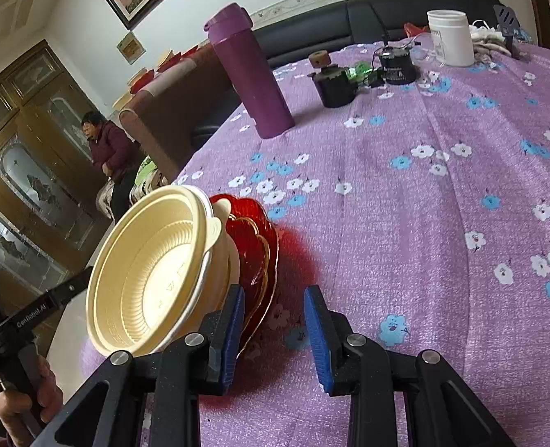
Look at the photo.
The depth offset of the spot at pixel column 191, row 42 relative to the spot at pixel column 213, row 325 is 61 inches.
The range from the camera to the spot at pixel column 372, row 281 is 7 inches.
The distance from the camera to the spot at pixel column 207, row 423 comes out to 6 inches.
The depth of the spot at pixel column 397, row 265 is 7 inches.
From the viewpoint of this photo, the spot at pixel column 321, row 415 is 5 inches away.
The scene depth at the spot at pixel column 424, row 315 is 6 inches.
